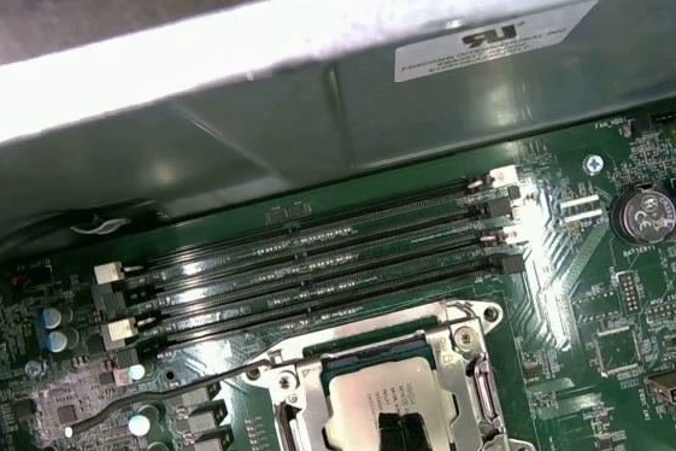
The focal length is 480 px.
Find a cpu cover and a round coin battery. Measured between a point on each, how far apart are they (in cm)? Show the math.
Cpu cover: pixel (472, 388), depth ≈ 17.8 cm
Round coin battery: pixel (645, 215), depth ≈ 17.9 cm
Difference across the image ≈ 9.2 cm
Depth difference = 17.9 - 17.8 = 0.1 cm
Straight-line distance = sqrt(difference across the image^2 + depth difference^2) = sqrt(9.2^2 + 0.1^2) = 9.2 cm
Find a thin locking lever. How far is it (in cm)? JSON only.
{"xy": [164, 391], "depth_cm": 18.4}
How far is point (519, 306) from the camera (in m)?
0.185
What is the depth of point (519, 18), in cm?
6.9
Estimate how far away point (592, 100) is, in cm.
15.3
